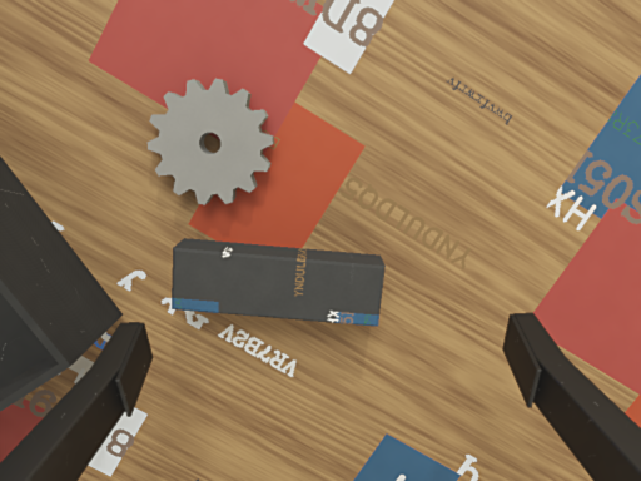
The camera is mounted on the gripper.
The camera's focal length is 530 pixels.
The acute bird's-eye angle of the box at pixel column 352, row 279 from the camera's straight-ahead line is 84°.
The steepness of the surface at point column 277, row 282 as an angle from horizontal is 0°.
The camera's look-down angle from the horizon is 78°.
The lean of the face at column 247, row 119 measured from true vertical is 90°.
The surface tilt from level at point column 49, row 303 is 90°.
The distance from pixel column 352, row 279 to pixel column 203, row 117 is 3 inches.
